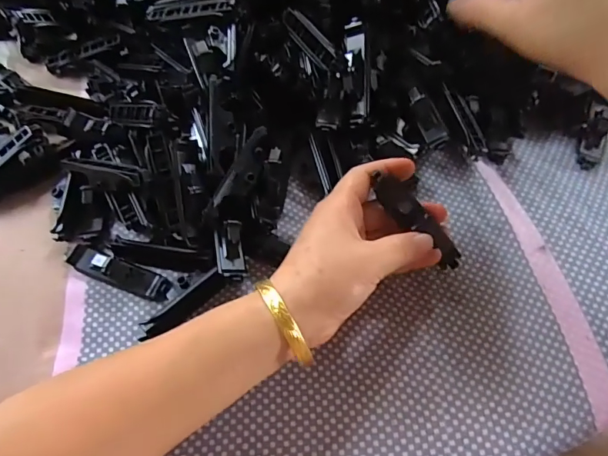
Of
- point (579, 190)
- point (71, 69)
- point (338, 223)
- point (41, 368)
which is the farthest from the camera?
point (71, 69)

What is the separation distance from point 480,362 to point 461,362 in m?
0.012

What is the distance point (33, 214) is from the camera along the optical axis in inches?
12.97

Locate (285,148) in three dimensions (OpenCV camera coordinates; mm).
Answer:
(-15, -62, 338)

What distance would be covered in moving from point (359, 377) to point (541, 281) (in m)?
0.143

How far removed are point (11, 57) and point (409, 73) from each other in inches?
15.15

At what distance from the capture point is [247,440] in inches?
9.93

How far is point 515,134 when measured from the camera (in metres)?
0.345

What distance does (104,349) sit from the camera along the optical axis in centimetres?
28.1

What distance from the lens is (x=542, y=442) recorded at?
0.247 metres

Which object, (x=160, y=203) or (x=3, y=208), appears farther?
(x=3, y=208)

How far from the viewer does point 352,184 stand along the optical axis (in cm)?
26.6

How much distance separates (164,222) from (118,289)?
5.6 cm

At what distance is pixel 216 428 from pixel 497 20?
0.950 ft

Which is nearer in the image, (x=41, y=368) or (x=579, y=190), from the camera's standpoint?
(x=41, y=368)

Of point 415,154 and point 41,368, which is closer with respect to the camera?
point 41,368

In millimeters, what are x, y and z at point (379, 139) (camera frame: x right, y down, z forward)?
(59, -69, 337)

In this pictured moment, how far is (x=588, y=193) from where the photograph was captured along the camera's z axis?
12.86 inches

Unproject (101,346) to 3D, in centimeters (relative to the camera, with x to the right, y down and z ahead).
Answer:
(-13.2, 7.7, 28.2)

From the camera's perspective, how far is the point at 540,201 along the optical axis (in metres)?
0.324

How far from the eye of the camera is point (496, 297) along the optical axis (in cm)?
29.0

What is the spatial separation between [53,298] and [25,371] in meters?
0.049

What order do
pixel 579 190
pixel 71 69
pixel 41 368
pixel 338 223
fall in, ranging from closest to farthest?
pixel 338 223
pixel 41 368
pixel 579 190
pixel 71 69
